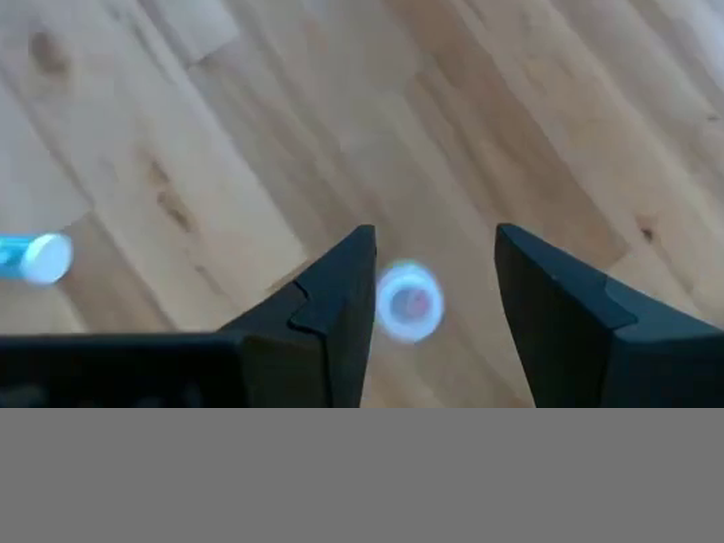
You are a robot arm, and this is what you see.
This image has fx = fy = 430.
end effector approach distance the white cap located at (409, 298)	0.076 meters
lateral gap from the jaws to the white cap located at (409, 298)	0.007 meters to the left
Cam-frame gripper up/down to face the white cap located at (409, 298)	Down
